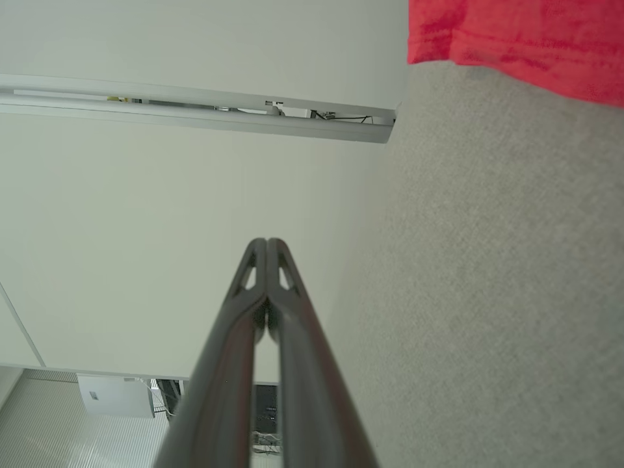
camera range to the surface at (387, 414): 29.5 cm
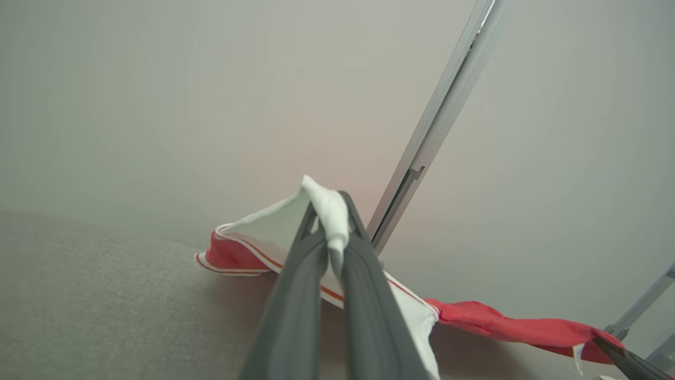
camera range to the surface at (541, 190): 62.9 cm
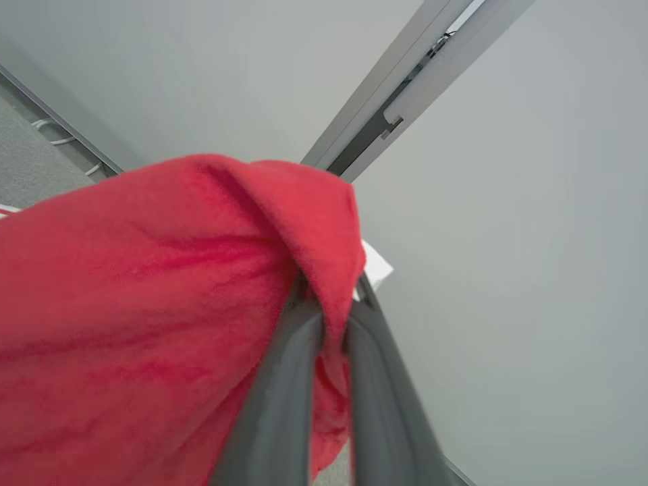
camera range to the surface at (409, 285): 50.4 cm
